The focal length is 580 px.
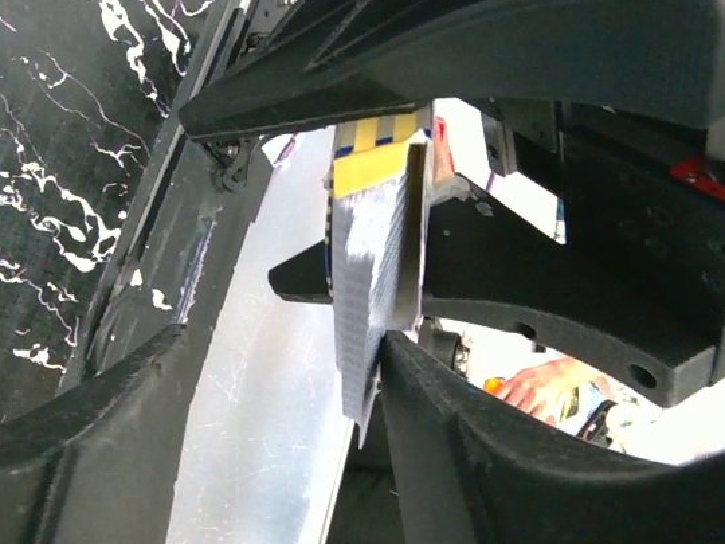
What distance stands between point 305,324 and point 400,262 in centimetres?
57.1

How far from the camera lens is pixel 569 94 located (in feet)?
0.352

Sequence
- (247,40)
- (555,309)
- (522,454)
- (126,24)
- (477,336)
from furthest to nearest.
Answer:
(477,336) > (247,40) > (126,24) > (555,309) > (522,454)

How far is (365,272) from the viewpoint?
0.114 meters

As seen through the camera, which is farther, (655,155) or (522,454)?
(655,155)

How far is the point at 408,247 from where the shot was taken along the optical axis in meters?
0.138

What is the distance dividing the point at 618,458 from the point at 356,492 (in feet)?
3.323

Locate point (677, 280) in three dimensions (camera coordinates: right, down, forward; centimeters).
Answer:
(7.3, 0.2, 14.4)

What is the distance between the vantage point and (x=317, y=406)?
2.518 ft

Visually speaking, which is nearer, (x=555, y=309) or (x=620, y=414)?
(x=555, y=309)

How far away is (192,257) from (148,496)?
388 mm

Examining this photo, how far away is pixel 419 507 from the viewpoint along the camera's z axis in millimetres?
105

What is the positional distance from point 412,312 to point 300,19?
81 mm

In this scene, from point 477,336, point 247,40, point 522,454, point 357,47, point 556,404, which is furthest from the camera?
point 477,336

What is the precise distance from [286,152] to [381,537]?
27.50 inches

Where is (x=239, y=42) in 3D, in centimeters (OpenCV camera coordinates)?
(-10.8, -20.1, 49.6)

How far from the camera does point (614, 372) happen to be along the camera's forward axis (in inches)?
6.35

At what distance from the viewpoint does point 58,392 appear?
1.147 ft

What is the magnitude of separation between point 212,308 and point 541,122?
39.6cm

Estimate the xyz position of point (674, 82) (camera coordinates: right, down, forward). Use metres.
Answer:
(0.047, -0.029, 0.093)

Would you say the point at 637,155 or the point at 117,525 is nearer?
the point at 117,525

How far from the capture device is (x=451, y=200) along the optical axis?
0.646 ft

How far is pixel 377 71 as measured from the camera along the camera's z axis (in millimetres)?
121
